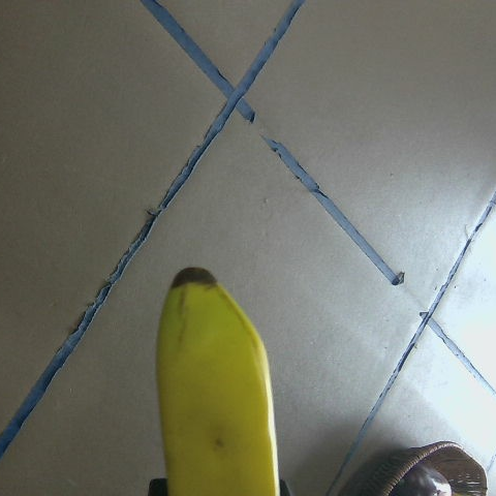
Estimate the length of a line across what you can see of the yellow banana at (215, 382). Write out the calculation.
Physical size ≈ 3.0 cm
Edges: (158, 388), (269, 378)
Apparent size = √((269 - 158)² + (388 - 378)²) = 111 px
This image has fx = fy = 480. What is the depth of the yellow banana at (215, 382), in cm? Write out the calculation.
Distance from the camera = focal length × physical size / apparent size = 480 × 3.0 / 111 = 13.0 cm
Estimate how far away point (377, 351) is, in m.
0.549
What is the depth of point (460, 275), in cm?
60.8
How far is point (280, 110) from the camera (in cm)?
39.8
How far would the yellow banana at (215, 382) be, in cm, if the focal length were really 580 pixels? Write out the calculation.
Distance from the camera = focal length × physical size / apparent size = 580 × 3.0 / 111 = 15.7 cm
